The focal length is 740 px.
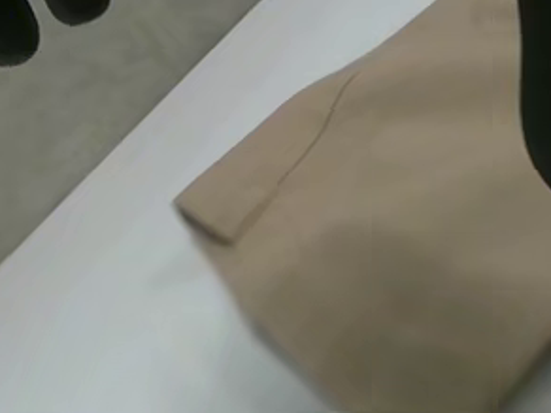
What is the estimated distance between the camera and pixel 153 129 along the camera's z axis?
66.1 centimetres

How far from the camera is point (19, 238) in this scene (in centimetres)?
63.0

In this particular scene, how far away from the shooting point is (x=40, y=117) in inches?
24.45

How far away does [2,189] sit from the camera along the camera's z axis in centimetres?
61.8

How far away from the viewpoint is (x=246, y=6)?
0.69 m
